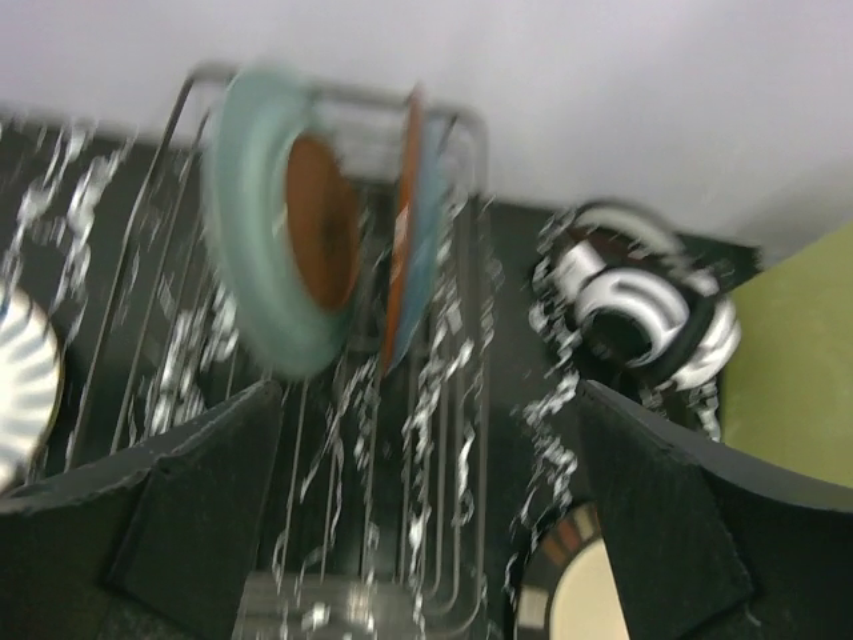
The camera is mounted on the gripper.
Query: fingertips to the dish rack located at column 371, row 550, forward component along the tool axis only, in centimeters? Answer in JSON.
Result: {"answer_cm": 5.2}
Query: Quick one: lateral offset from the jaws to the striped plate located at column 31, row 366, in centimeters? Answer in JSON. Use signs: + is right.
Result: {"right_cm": -32.0}
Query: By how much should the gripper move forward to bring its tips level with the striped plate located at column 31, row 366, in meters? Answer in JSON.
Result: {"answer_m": 0.163}
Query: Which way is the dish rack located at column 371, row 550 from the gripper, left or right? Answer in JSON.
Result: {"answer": "left"}
